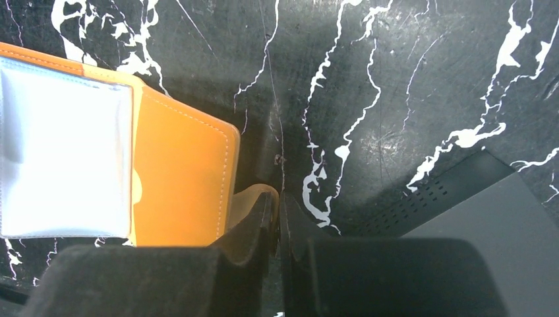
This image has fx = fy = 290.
From this vantage point, how far off is pixel x=51, y=144 in cm? Round it. -> 15 centimeters.
What's the 3D distance pixel x=532, y=106 to pixel x=91, y=239 in cm? Round it. -> 26 centimeters.
Measure pixel x=255, y=181 to pixel x=61, y=35, straight line. Report lengths in cm. Round it. -> 12 centimeters.
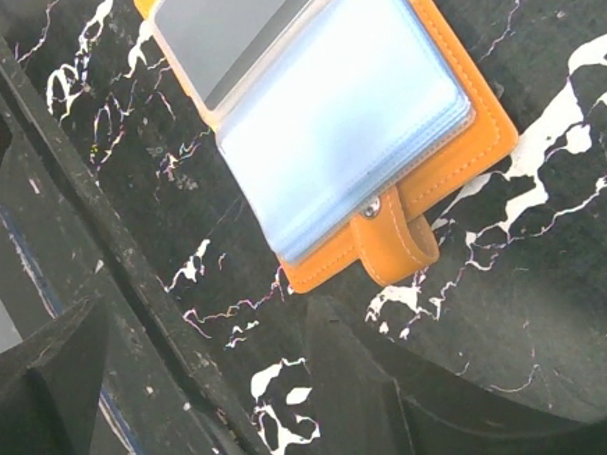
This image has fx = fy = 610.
From this vantage point, how far off is pixel x=7, y=331 in cm? Round it. -> 42 centimeters.
What's the 3D distance pixel x=533, y=159 to pixel x=234, y=125 in cm? Round it. -> 11 centimeters.
Measure pixel x=358, y=39 to pixel x=53, y=180, straight line. Report lengths in cm. Round it. -> 23 centimeters.
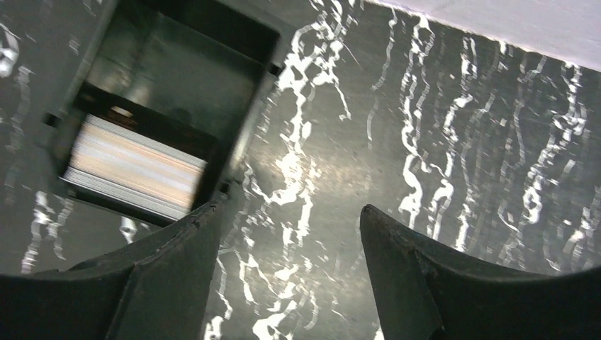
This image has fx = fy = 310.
From this vantage point, how far off is pixel x=35, y=209 in cm? Round it. -> 25 centimeters.
What's the 3D distance pixel x=170, y=164 to pixel x=179, y=270 in cm? Round it. -> 14 centimeters.
Measure pixel x=161, y=34 to pixel x=35, y=209, straight line. Report lengths in cm. Round it. -> 18 centimeters.
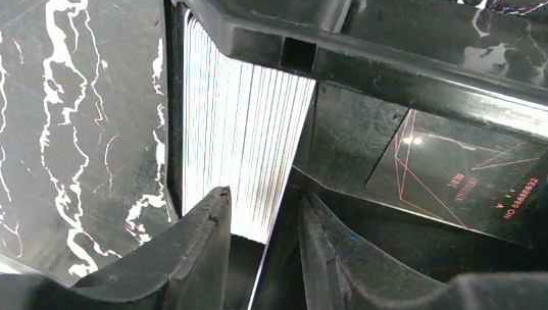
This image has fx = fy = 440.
From this vantage point, how far off is pixel x=434, y=253 in cm? Round it. -> 19 centimeters.
What's the 3D distance pixel x=434, y=253 to pixel x=290, y=142 in cm? Round it. -> 10 centimeters.
Measure pixel x=181, y=92 to pixel x=64, y=277, straight line. Report lengths in cm. Round it. -> 28 centimeters.
